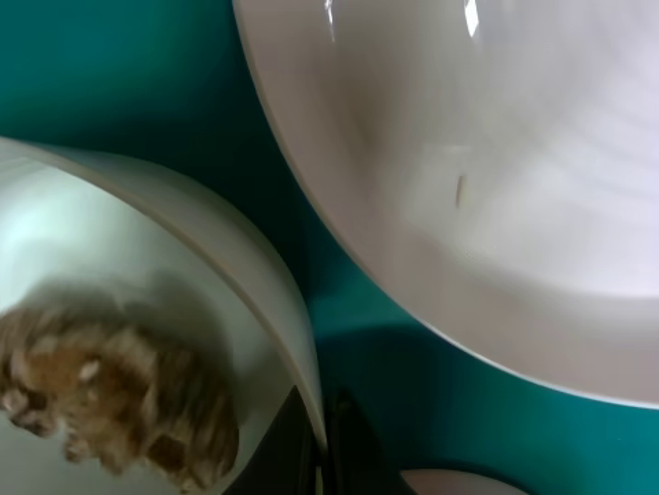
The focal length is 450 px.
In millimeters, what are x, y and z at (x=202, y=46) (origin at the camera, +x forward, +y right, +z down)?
(97, -28, -44)

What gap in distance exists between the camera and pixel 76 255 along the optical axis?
117 mm

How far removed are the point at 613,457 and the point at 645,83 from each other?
104 millimetres

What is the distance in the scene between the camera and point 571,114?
0.093 meters

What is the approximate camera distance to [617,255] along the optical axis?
102 millimetres

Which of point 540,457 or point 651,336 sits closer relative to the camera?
point 651,336

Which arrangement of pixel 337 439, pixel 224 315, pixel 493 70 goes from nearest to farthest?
pixel 337 439 → pixel 493 70 → pixel 224 315

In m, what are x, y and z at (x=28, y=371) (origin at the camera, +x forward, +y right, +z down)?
(0.106, -0.073, 0.030)

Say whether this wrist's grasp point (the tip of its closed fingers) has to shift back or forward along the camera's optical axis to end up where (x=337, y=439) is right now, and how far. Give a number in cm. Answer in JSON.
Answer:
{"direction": "back", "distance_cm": 2.6}

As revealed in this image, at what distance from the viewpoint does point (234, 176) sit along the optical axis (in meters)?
0.108

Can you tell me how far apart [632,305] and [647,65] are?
2.08 inches

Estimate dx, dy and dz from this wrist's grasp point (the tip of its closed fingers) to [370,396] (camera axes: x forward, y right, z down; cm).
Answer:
(3.3, 1.4, 0.9)

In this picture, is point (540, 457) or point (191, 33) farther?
point (540, 457)

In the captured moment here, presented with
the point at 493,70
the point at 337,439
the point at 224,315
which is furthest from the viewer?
the point at 224,315

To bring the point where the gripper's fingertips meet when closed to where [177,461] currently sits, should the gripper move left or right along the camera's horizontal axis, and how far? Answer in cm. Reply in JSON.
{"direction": "left", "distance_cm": 3.5}

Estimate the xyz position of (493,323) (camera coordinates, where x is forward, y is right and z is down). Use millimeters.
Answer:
(100, 37, 17)

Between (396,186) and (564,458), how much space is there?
100 millimetres

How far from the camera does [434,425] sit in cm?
13.0

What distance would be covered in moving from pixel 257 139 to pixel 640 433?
5.20 inches

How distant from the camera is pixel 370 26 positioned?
0.285ft

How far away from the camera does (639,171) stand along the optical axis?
0.096 metres

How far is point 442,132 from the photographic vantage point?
0.094m

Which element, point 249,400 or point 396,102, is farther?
point 249,400

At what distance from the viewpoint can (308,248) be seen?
11.3 cm

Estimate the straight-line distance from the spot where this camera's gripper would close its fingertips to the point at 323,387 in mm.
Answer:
33

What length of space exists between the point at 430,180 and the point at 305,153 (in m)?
0.028

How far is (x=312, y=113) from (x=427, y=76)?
2.5 centimetres
